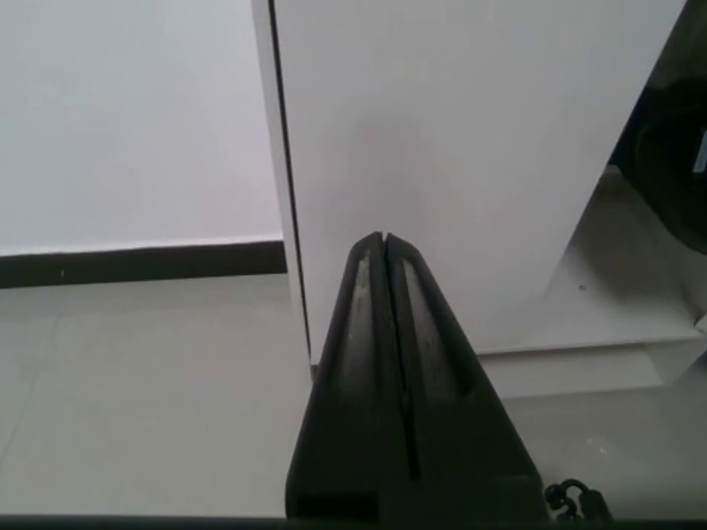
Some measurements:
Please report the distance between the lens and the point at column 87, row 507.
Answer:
48.9 cm
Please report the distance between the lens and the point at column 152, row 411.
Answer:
56.0 cm
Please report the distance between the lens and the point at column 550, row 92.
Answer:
27.9 cm
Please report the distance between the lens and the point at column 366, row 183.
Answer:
31.4 cm
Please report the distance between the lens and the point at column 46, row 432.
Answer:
54.2 cm
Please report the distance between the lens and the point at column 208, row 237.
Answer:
63.3 cm
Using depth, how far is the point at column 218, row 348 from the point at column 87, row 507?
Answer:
21.8 cm
